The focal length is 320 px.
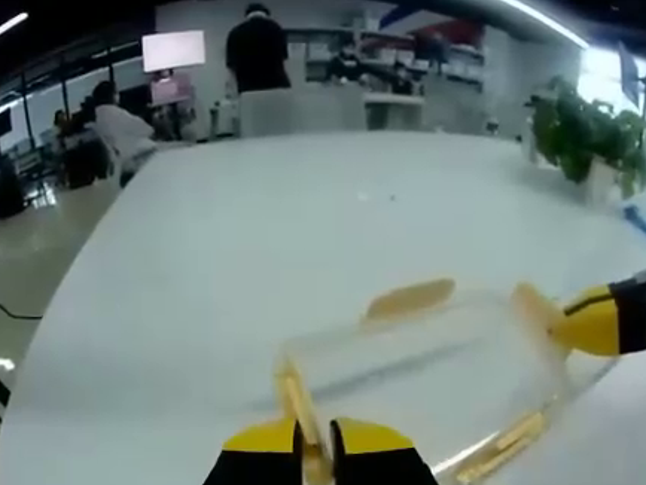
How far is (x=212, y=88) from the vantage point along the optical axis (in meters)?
3.393

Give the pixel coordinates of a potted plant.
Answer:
(591, 133)

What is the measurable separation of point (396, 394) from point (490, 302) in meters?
0.148

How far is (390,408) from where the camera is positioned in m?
0.185

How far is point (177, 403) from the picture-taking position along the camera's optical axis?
0.626ft

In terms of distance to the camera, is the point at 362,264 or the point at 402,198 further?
the point at 402,198

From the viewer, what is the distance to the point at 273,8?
129.26 inches

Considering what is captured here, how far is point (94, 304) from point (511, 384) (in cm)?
41.5

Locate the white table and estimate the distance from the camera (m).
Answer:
[276,225], 0.429 m

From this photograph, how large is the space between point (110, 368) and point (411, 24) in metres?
5.174

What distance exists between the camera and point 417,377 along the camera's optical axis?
20.5cm

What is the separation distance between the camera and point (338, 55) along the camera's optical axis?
340.4cm

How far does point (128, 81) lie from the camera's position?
3119mm

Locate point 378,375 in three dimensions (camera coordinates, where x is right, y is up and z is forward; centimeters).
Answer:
(4.0, -9.3, 20.5)

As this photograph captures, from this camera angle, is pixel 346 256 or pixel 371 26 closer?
pixel 346 256

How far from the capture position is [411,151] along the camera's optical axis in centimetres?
83.2

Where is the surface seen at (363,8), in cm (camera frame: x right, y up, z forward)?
(59.9, 335.4, 356.7)

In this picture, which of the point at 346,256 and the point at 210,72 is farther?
the point at 210,72

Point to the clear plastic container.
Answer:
[424,371]

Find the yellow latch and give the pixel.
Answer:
[296, 400]

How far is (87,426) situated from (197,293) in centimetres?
17.4
